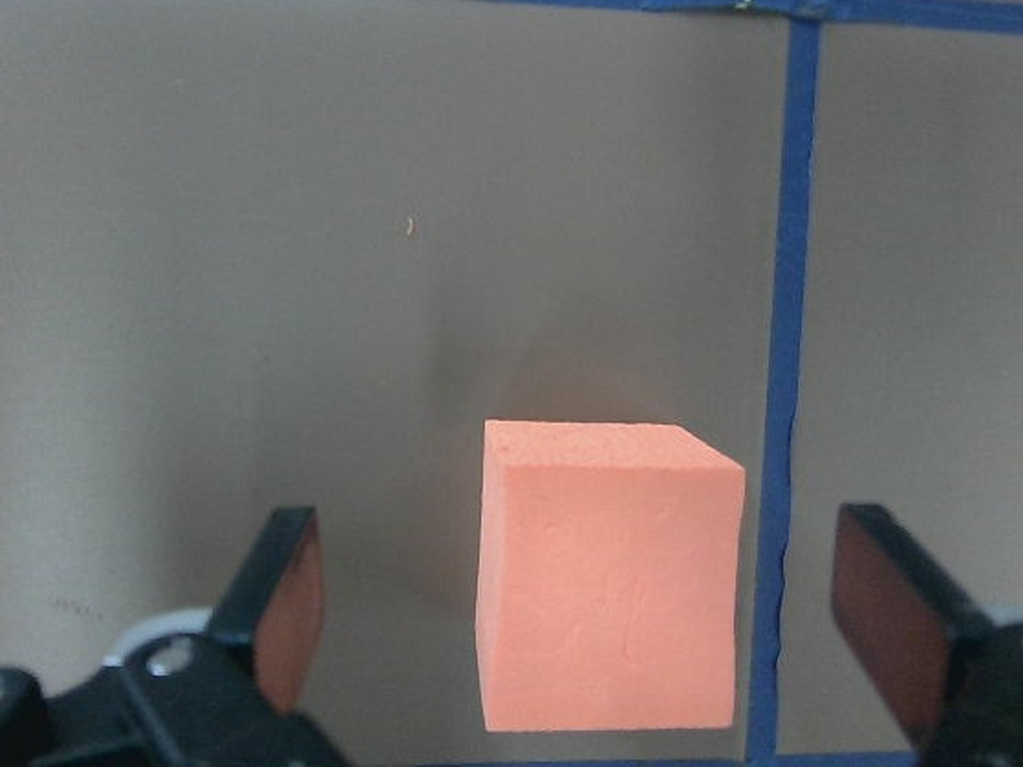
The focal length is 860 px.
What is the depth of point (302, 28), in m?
0.245
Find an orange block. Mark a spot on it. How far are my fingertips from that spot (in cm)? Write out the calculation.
Where the fingertips would meet: pixel (574, 532), depth ~ 15.9 cm
Orange block: pixel (610, 520), depth ~ 19.9 cm
Forward = object depth - fingertip depth = 19.9 - 15.9 = 4.0 cm
Right of the fingertips ~ 1.1 cm
Down from the fingertips ~ 0.7 cm
Distance = sqrt(forward**2 + right**2 + down**2) = sqrt(4.0**2 + 1.1**2 + 0.7**2) = 4.2 cm
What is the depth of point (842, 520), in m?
0.141
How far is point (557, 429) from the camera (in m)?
0.246
